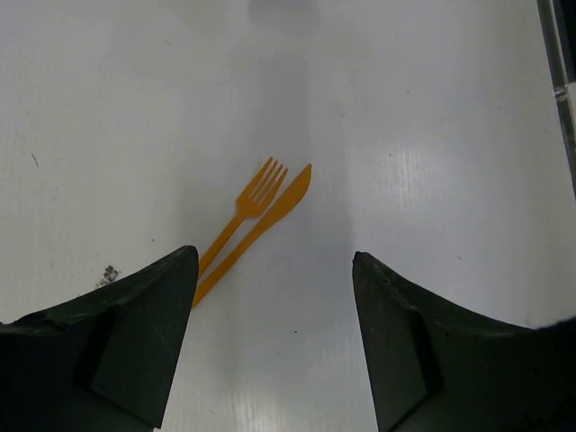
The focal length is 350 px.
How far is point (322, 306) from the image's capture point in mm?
267

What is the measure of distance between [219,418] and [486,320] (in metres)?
0.226

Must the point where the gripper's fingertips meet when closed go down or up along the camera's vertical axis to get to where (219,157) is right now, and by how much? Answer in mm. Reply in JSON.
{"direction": "up", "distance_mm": 65}

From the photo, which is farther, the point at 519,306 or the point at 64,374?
the point at 519,306

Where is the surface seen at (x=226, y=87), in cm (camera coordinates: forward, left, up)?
(29.2, 5.1, 10.9)

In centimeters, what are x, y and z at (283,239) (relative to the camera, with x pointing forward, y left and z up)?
(27.4, 0.3, -1.6)

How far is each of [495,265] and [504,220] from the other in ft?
0.130

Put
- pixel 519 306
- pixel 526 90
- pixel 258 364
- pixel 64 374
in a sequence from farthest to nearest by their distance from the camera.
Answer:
pixel 526 90 → pixel 519 306 → pixel 258 364 → pixel 64 374

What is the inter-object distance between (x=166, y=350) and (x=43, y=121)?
0.831 feet

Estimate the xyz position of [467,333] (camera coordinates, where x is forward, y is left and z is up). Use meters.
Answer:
(0.063, -0.032, -0.021)

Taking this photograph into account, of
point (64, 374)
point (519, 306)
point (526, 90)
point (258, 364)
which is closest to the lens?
point (64, 374)

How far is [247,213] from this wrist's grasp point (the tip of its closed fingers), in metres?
0.130

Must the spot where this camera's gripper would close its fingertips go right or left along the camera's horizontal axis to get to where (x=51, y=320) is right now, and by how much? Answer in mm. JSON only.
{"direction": "left", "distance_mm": 44}

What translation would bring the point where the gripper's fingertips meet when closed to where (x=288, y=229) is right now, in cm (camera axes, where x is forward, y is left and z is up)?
(12.6, -0.6, 0.8)

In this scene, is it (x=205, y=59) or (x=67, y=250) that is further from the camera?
(x=205, y=59)

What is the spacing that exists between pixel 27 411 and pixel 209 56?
0.961 feet

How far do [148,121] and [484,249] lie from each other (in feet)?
0.953

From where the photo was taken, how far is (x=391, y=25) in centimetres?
31.5

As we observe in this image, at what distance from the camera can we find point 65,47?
0.289 m

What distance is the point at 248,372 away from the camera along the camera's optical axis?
0.836ft

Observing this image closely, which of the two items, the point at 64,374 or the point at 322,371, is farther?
the point at 322,371

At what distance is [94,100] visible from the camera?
0.282m

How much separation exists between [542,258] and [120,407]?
1.050 feet

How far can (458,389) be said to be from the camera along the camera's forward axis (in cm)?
6.0

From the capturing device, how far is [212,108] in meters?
0.288

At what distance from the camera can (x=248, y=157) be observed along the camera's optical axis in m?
0.283

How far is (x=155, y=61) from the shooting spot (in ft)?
0.958
